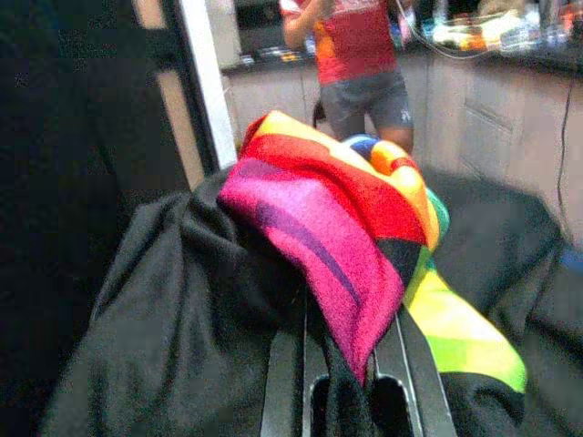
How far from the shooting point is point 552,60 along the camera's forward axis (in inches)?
37.00

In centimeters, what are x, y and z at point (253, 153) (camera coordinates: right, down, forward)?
(-1.1, -1.7, 9.8)

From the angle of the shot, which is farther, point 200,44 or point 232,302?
point 200,44

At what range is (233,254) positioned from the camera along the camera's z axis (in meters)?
0.114

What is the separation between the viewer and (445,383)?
0.084 meters

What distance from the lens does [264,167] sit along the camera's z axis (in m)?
0.094

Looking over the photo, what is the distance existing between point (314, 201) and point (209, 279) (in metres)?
0.049

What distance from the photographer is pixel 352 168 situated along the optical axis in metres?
0.085

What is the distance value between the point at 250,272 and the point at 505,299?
0.226ft

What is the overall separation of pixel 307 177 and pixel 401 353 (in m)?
0.043

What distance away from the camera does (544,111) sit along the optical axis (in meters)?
1.018

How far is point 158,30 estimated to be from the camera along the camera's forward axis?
83.8 centimetres

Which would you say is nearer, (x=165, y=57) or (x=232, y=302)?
(x=232, y=302)

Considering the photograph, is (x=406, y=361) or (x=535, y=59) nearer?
(x=406, y=361)

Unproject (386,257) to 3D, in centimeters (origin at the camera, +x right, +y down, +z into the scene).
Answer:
(1.9, 0.8, 8.0)

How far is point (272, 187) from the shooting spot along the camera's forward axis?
0.288 feet

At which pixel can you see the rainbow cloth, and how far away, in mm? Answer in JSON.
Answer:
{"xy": [346, 228], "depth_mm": 81}

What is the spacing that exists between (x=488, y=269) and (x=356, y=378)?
0.062 metres
